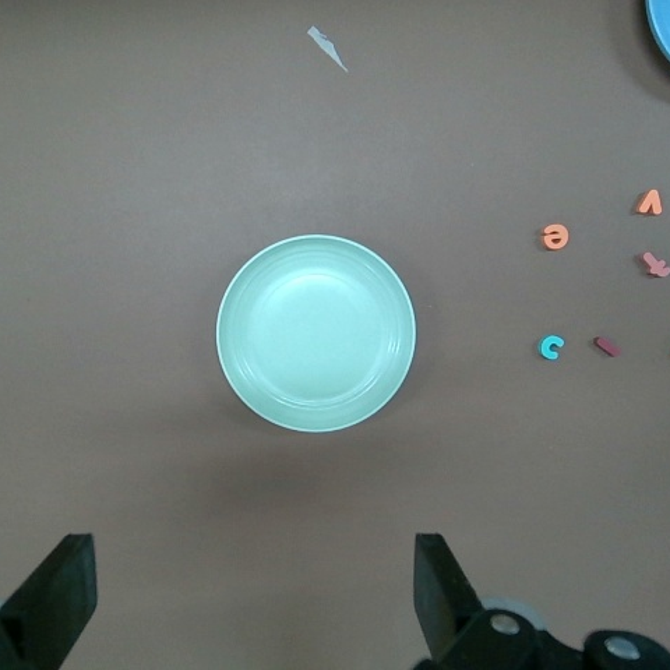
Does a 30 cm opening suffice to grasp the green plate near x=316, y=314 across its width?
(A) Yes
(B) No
A
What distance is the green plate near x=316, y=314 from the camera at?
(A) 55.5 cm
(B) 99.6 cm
A
